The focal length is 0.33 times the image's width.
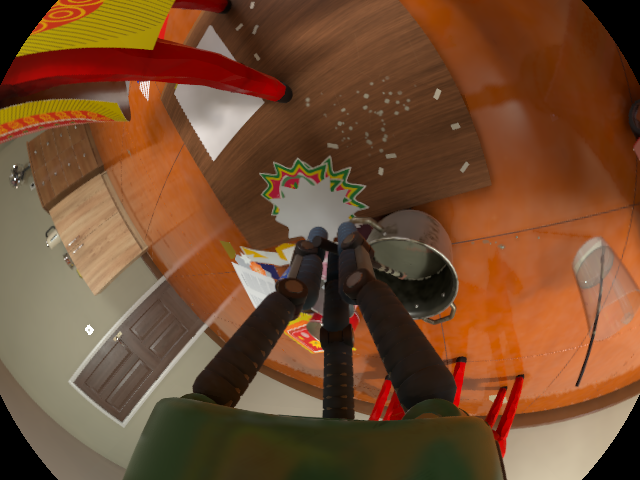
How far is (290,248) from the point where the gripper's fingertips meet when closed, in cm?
38.3

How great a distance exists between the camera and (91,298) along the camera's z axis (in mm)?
1345

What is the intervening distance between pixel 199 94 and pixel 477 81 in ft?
1.769

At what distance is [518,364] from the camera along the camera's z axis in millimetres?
385

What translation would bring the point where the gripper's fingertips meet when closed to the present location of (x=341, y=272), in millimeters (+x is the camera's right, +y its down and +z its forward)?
(0, 12, -56)

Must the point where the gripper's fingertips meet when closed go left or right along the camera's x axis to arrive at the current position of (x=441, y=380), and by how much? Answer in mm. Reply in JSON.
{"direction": "right", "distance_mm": 18}

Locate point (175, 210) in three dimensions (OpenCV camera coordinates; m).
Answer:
(-0.636, -0.130, 0.789)

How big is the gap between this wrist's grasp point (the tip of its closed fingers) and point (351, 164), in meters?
0.207

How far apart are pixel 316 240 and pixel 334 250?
1.8 cm

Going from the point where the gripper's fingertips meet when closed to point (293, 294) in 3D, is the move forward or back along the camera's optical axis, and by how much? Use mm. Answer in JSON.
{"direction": "back", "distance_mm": 72}

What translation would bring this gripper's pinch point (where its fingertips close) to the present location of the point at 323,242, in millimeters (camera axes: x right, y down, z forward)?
(-9, -3, -31)

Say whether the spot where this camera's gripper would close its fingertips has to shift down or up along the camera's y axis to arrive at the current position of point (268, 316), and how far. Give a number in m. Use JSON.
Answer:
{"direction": "down", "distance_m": 0.026}

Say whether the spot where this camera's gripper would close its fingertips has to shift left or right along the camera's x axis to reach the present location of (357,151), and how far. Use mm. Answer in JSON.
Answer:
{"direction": "right", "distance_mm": 47}

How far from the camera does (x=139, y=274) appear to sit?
1.896 m

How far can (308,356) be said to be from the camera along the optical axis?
3.440 ft

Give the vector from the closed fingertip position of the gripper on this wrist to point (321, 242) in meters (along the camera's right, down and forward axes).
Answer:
(-0.010, -0.003, -0.032)

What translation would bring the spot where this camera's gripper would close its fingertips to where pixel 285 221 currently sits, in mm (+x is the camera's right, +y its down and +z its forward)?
(-89, -47, 310)

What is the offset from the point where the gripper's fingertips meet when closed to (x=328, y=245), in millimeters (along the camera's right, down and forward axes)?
(-5, -1, -26)

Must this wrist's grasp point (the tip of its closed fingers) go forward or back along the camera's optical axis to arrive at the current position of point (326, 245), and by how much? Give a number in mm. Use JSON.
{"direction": "back", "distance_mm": 27}

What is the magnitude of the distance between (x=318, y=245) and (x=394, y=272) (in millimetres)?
172
